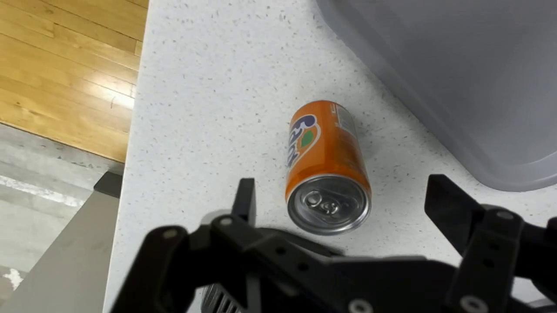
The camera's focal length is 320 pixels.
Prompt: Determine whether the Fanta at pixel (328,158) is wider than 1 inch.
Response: yes

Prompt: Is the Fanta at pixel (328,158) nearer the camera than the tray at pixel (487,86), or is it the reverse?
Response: Fanta

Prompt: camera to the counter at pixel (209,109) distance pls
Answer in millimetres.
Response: 285

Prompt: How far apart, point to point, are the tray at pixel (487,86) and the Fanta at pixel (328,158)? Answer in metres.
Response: 0.159

